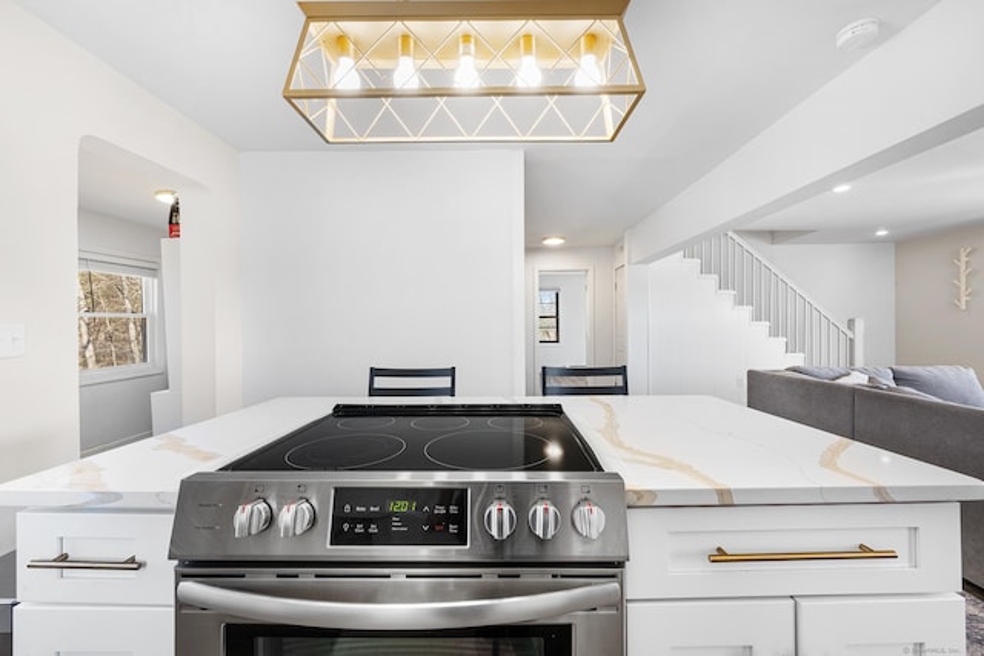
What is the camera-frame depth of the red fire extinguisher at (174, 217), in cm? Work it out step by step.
Edge pixels: (174, 196), (174, 238)
Real span across the view ≈ 30.1 cm
Span in pixels = 238 - 196 = 42 px
Focal length ≈ 450 px
Distance from the camera = focal length × real span / span in pixels = 450 × 30.1 / 42 = 322.5 cm
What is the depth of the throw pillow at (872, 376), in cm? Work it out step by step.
Edge pixels: (852, 370), (893, 378)
Real span across the view ≈ 33.4 cm
Span in pixels = √((893 - 852)² + (378 - 370)²) = 42 px
Distance from the camera = focal length × real span / span in pixels = 450 × 33.4 / 42 = 357.9 cm
